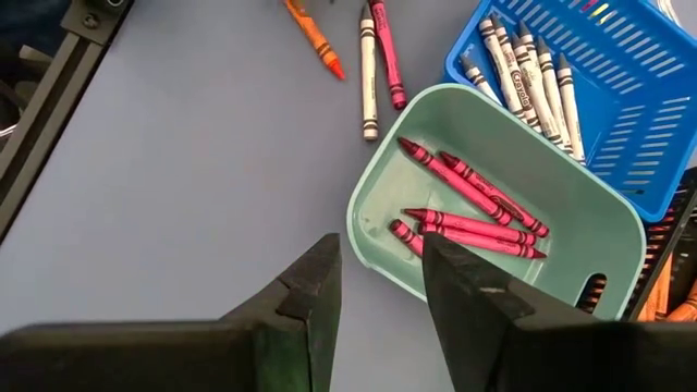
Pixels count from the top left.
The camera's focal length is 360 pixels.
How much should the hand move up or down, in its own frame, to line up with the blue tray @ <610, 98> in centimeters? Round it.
up: 3 cm
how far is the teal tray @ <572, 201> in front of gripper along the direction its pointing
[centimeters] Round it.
10 cm
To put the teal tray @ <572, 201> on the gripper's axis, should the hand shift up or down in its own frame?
down
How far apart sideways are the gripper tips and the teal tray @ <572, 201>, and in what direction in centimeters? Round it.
right: 12 cm
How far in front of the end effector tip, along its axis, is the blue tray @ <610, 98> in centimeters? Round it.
17 cm
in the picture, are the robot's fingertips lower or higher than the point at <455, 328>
higher
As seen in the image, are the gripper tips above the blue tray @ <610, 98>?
no
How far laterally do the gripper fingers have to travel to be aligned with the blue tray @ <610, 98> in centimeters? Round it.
right: 18 cm
